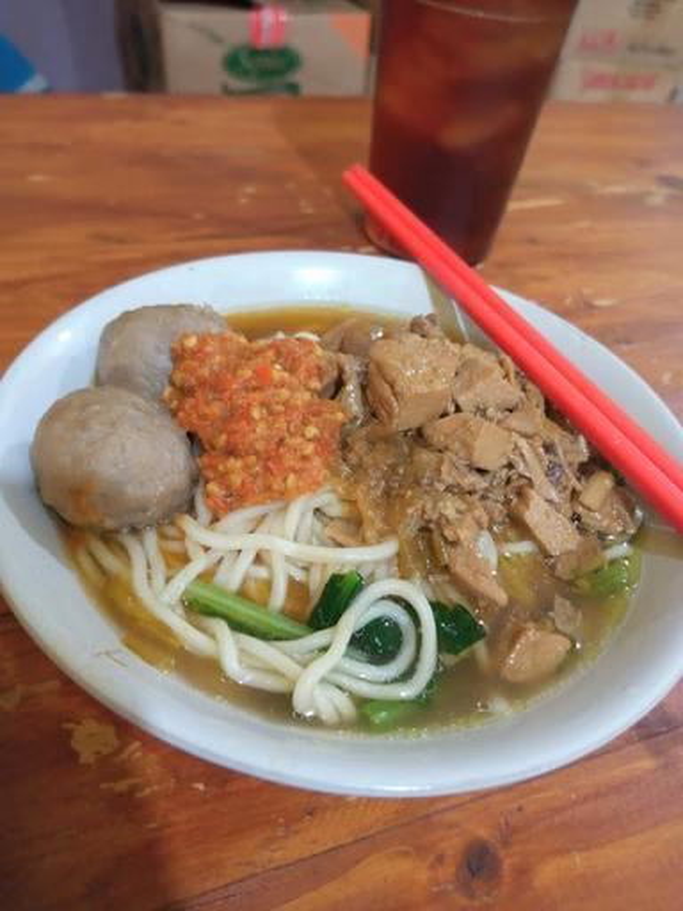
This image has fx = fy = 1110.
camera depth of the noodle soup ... 30.6cm
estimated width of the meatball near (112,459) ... 4.1cm
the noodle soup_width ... 15.5cm
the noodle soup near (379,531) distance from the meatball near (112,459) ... 7.7cm
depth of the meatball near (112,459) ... 27.2cm
